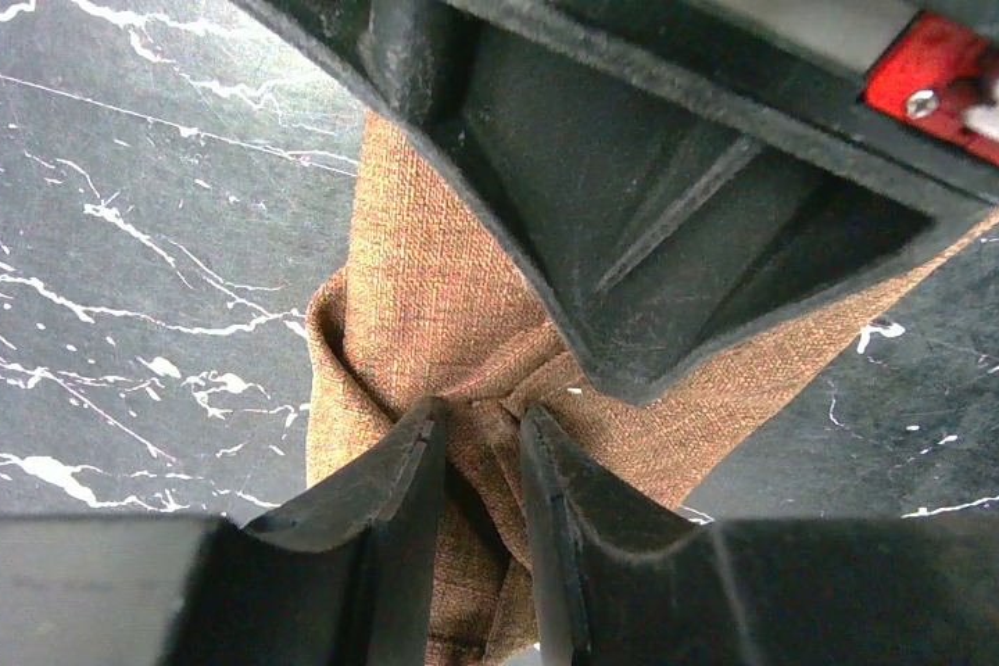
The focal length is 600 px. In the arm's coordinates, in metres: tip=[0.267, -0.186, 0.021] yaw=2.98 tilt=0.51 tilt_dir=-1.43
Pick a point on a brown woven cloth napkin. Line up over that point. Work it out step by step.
Brown woven cloth napkin: pixel (429, 325)
Going straight down, the gripper lands at: (480, 409)
Gap right in the image ≈ -0.012 m
Gap up in the image ≈ 0.023 m
Image right, in the arm's axes = (cos(yaw), sin(yaw)) = (cos(2.98), sin(2.98)) = (-0.987, 0.161)
Image up, in the arm's axes = (-sin(yaw), cos(yaw)) = (-0.161, -0.987)
Move = gap right × image right + gap up × image up = -0.012 × (-0.987, 0.161) + 0.023 × (-0.161, -0.987) = (0.008, -0.025) m
Target = tip + move = (0.267, -0.186) + (0.008, -0.025) = (0.275, -0.211) m
Distance to move = √(0.008² + (-0.025)²) = 0.026 m
Lined up to begin with (within 0.02 m)? 0.026 ≥ 0.02, so no
